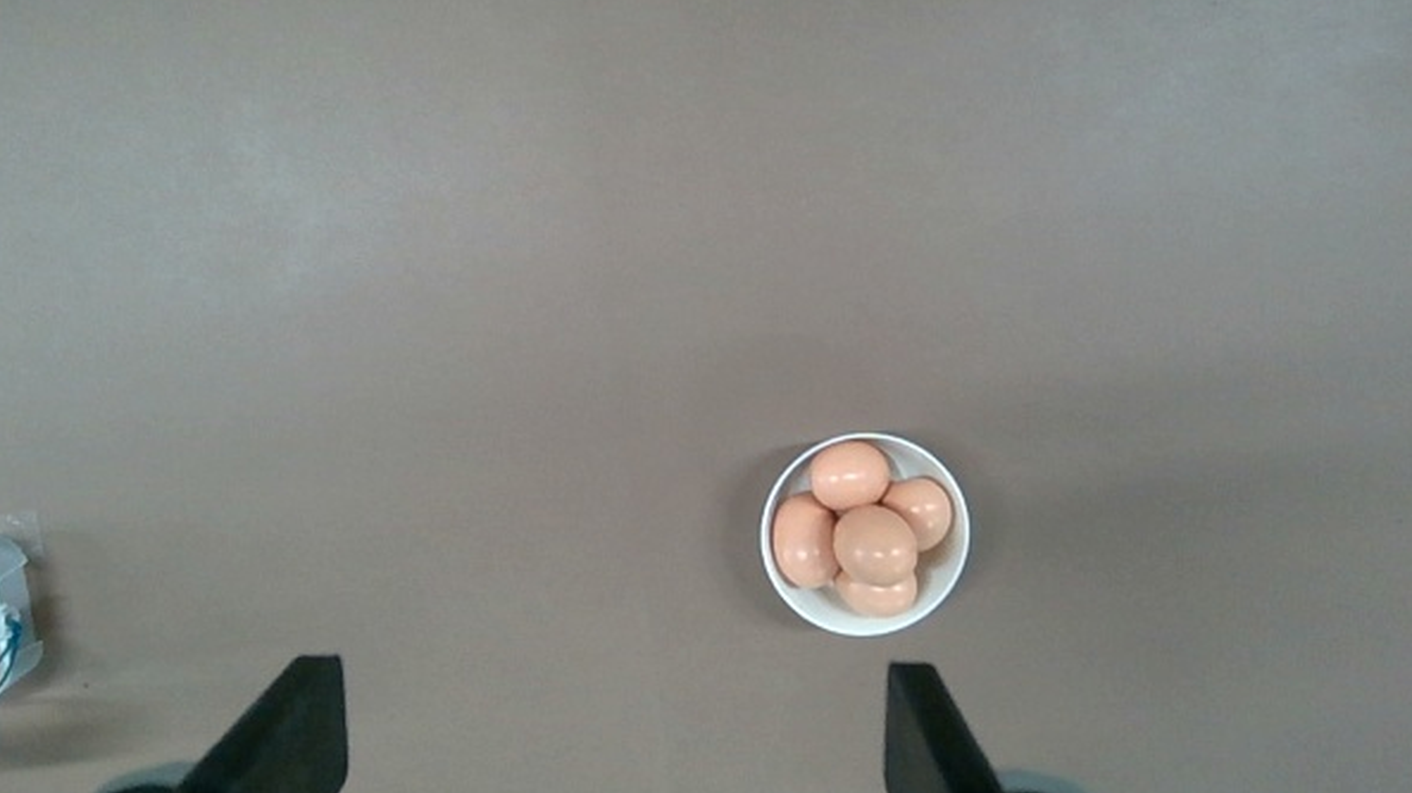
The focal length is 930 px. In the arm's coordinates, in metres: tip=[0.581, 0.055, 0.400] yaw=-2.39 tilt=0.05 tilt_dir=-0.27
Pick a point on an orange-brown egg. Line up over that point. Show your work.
Orange-brown egg: pixel (803, 522)
Spot straight below the gripper: (676, 394)
Offset right in the picture ≈ 0.072 m
Offset up in the picture ≈ -0.069 m
Picture right, in the arm's axes = (cos(yaw), sin(yaw)) = (cos(-2.39), sin(-2.39)) = (-0.731, -0.683)
Picture up, in the arm's axes = (-sin(yaw), cos(yaw)) = (0.683, -0.731)
Move = offset right × picture right + offset up × picture up = 0.072 × (-0.731, -0.683) + (-0.069) × (0.683, -0.731) = (-0.100, 0.001) m
New position = tip + move = (0.581, 0.055) + (-0.100, 0.001) = (0.481, 0.056) m
Length of the move = √((-0.100)² + 0.001²) = 0.100 m
Already lined up (within 0.02 m)? 0.100 ≥ 0.02, so no
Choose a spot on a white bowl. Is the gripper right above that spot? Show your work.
White bowl: pixel (941, 567)
Spot straight below the gripper: (676, 394)
Offset right in the picture ≈ 0.153 m
Offset up in the picture ≈ -0.098 m
Picture right, in the arm's axes = (cos(yaw), sin(yaw)) = (cos(-2.39), sin(-2.39)) = (-0.731, -0.683)
Picture up, in the arm's axes = (-sin(yaw), cos(yaw)) = (0.683, -0.731)
Move = offset right × picture right + offset up × picture up = 0.153 × (-0.731, -0.683) + (-0.098) × (0.683, -0.731) = (-0.179, -0.033) m
New position = tip + move = (0.581, 0.055) + (-0.179, -0.033) = (0.402, 0.022) m
Length of the move = √((-0.179)² + (-0.033)²) = 0.182 m
Lined up (within 0.02 m)? 0.182 ≥ 0.02, so no
